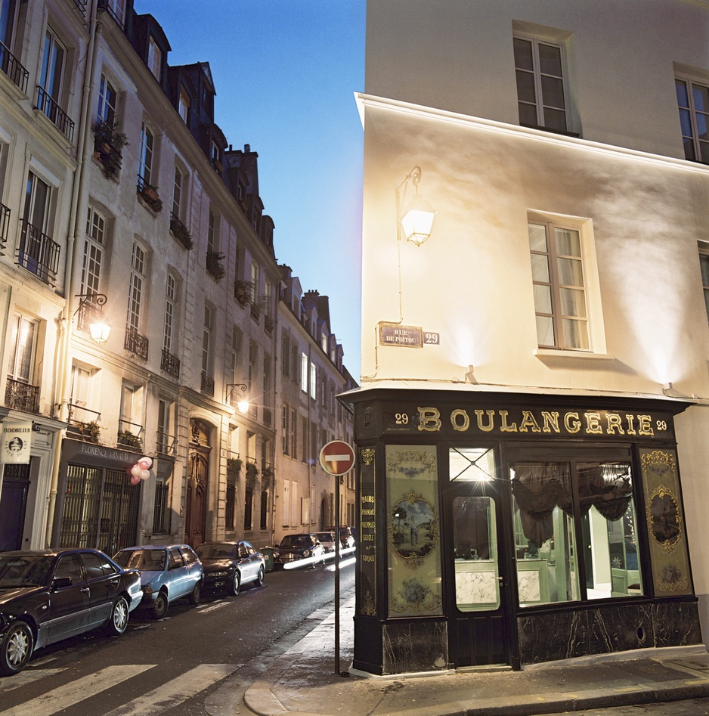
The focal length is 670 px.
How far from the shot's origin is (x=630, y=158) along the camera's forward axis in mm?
10914

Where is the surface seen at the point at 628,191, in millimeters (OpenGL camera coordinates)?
(4444, 2697, -10797)

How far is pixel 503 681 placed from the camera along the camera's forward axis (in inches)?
299

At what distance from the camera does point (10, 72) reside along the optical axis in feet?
47.1

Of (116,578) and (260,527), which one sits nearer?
(116,578)

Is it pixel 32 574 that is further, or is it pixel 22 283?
pixel 22 283

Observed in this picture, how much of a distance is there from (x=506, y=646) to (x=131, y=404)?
13712 millimetres

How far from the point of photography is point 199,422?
23.9 m

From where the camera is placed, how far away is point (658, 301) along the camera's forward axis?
1046 centimetres

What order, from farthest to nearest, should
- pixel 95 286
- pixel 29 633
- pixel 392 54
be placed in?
1. pixel 95 286
2. pixel 392 54
3. pixel 29 633

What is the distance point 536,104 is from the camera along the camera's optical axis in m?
10.9

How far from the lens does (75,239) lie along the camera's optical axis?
16.0 meters

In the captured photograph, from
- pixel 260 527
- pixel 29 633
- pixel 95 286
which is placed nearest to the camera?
pixel 29 633

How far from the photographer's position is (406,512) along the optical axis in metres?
8.27

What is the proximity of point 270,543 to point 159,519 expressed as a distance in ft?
37.6

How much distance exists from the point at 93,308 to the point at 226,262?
1105 cm

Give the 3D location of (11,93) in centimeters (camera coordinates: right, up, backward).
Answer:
(-723, 558, -1405)

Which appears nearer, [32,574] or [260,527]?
[32,574]

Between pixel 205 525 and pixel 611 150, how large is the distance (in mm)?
18826

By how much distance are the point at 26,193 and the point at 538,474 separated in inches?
489

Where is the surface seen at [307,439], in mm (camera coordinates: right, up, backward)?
(-2830, -4890, -39875)

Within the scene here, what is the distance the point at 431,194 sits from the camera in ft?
31.3

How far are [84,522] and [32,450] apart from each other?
3.21 meters
